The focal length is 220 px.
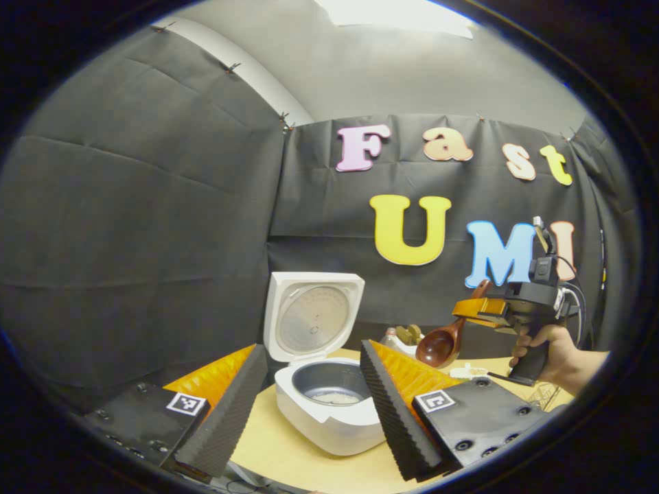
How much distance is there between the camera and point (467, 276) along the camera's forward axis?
2.697 feet

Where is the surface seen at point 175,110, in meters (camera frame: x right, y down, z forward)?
(-0.556, -0.590, 0.504)

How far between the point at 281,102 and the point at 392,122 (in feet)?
6.527

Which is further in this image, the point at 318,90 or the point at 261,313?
the point at 318,90

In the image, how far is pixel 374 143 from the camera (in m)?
1.117

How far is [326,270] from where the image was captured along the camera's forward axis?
1042 mm

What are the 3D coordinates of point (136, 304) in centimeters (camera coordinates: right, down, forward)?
(-58.8, 20.2, 45.4)

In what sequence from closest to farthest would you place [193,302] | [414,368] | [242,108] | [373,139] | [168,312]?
1. [414,368]
2. [168,312]
3. [193,302]
4. [242,108]
5. [373,139]

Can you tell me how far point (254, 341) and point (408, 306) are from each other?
0.799 m

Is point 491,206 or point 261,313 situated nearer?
point 491,206

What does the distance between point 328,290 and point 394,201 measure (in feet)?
2.164

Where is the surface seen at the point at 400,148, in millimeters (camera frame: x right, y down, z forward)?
(401, -614, 1054)

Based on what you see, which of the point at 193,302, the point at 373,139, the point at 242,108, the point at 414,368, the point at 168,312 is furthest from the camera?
the point at 373,139

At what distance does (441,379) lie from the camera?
0.086 meters

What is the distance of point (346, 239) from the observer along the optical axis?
3.426 ft

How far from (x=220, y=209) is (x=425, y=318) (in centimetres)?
104.3

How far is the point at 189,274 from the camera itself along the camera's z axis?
68.2cm

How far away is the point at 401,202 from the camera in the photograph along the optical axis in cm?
98.0

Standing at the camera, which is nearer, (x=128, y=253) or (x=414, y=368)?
(x=414, y=368)

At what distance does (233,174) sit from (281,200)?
1.229 ft

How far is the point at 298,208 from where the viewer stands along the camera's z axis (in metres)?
1.173

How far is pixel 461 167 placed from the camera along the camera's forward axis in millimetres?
909

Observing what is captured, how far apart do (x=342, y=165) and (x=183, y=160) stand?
0.827 metres
